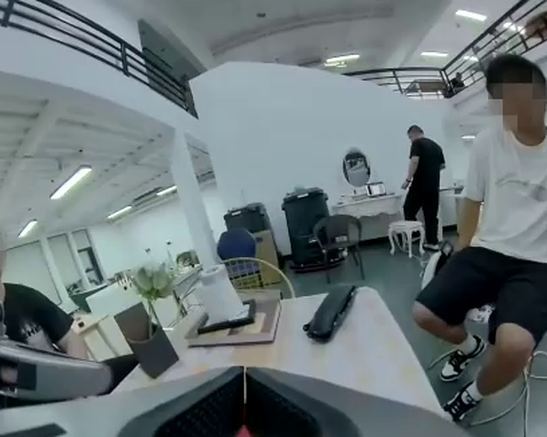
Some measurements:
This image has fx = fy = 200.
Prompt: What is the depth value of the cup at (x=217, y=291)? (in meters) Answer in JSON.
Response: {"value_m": 0.440}

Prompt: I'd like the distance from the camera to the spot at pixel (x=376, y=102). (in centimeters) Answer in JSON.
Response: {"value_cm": 294.8}

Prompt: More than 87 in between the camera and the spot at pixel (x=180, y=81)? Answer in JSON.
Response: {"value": true}

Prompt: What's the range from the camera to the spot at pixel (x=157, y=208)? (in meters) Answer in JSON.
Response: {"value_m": 4.155}

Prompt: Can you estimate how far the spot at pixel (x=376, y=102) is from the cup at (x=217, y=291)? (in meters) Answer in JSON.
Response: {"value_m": 3.638}

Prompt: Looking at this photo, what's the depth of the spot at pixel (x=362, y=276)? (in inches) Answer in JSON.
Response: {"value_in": 77.4}

